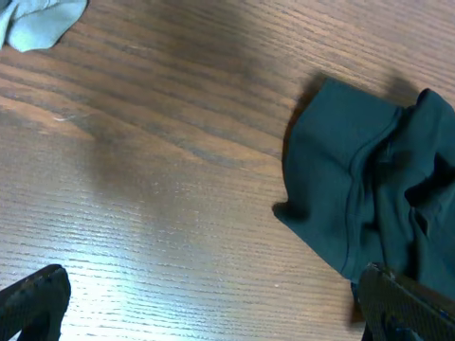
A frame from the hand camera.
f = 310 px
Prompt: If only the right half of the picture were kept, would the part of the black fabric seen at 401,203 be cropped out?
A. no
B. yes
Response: A.

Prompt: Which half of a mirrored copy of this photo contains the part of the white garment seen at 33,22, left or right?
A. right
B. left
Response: A.

